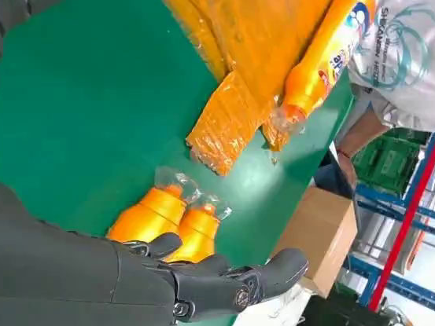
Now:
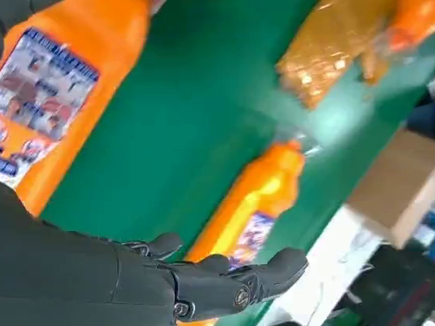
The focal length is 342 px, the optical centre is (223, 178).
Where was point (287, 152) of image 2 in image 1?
[203, 216]
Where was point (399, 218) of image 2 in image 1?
[319, 268]
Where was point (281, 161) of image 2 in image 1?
[198, 224]
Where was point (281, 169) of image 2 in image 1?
[198, 231]
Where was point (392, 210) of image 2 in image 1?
[312, 260]
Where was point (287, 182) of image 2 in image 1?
[204, 244]
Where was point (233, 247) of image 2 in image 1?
hidden
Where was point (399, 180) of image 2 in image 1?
[314, 232]
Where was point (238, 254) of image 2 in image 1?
hidden
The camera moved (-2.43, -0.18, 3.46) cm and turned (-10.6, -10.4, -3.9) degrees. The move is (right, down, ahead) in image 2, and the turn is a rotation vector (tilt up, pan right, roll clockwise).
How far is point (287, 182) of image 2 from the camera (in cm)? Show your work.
In image 1: (204, 244)
Lens distortion: small
Without the rotation = (204, 244) rotated by (10.6, 10.4, 3.9) degrees = (264, 181)
Parallax in x = 264 - 287 = -23 px
Pixels from centre = 264 - 223 = 41 px
Depth = (focal length * move right - pixels from centre * move ahead) / parallax = (342 * (-2.43) - 41 * 3.46) / (-23) = (-831.06 - 141.86) / (-23) = -972.92 / (-23) = 42.3 cm
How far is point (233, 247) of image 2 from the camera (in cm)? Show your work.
In image 1: hidden, so can't triangulate
Depth ~ 41.3 cm
